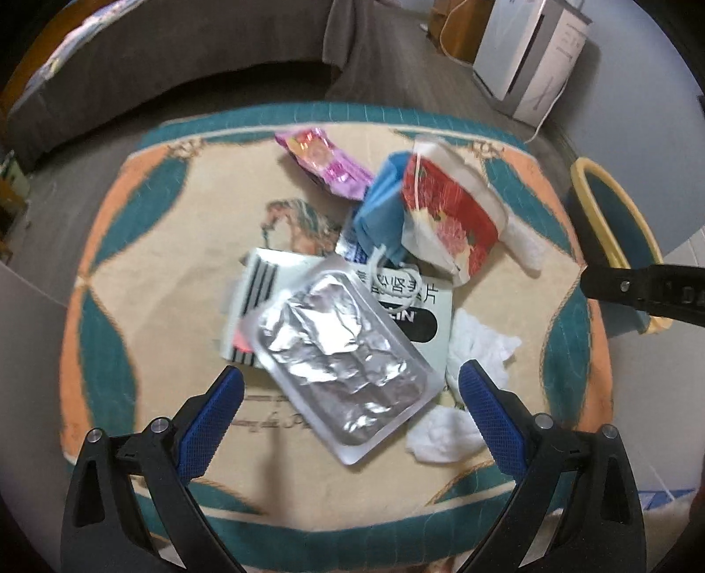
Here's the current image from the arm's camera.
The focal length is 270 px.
With equal real widths, which would appear narrower in the image: the foil packet at (339, 352) or the pink wrapper? Answer: The pink wrapper
If depth is the z coordinate along the optical axis, pointing away from the lens, is the depth of the foil packet at (339, 352) lower than that of the pink wrapper? Answer: Yes
When handing tools across in bottom-to-top image order, which of the pink wrapper or the foil packet at (339, 352) passes over first? Answer: The foil packet
